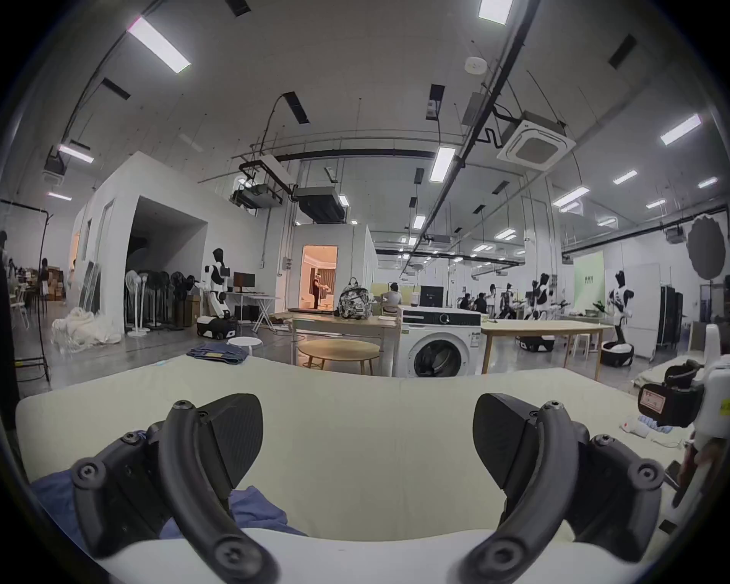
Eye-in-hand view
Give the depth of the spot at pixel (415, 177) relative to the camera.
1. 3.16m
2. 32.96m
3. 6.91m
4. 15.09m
3
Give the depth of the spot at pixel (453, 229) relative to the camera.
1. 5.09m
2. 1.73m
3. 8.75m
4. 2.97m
3
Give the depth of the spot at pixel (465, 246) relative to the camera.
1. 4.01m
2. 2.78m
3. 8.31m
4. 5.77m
3
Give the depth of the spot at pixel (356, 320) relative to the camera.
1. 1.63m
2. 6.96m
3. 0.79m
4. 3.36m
1
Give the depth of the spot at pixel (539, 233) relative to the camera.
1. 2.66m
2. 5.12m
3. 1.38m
2
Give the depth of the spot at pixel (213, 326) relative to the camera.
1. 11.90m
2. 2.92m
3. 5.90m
2
